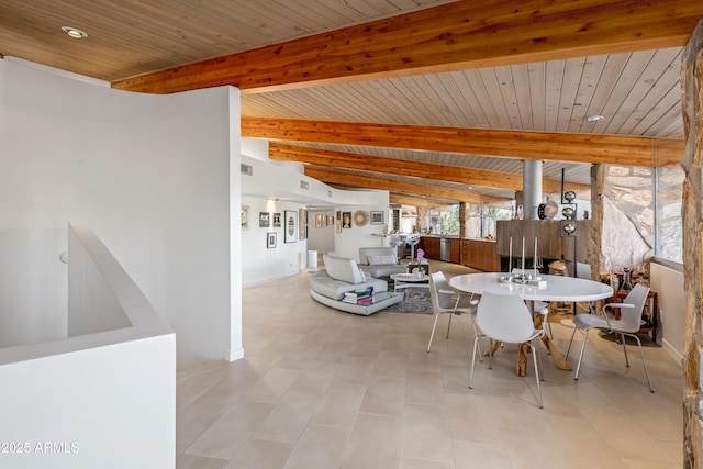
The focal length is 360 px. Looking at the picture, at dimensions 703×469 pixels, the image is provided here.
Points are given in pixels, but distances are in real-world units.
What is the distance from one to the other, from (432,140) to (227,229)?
3.05 m

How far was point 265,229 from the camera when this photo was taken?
29.5ft

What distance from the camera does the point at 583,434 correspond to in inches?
93.4

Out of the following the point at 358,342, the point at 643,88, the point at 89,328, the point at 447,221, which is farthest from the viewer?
the point at 447,221

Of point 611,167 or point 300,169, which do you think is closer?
point 611,167

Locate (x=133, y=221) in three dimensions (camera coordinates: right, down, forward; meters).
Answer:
(-2.28, -0.14, 3.74)

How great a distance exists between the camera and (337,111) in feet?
15.4

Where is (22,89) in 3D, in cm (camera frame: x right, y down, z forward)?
(-287, -126, 312)

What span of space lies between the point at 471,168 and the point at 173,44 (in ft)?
19.7

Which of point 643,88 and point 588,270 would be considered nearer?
point 643,88

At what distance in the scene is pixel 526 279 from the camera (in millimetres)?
3605

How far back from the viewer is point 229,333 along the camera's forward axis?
365 centimetres

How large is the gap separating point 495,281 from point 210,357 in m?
3.09

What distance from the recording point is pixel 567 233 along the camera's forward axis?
18.3 feet

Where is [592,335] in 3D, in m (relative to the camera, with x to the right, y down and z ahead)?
(3.06, 1.28, 4.54)

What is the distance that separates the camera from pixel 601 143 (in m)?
4.46

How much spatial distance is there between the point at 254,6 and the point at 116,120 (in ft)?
6.57

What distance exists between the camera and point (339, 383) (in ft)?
10.2

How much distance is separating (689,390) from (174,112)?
4.70m

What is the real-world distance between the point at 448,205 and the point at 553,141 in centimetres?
1082

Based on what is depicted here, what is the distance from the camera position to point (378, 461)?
2.09 m

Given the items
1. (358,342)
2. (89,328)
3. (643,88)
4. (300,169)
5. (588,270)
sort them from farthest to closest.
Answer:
(300,169) → (588,270) → (358,342) → (643,88) → (89,328)
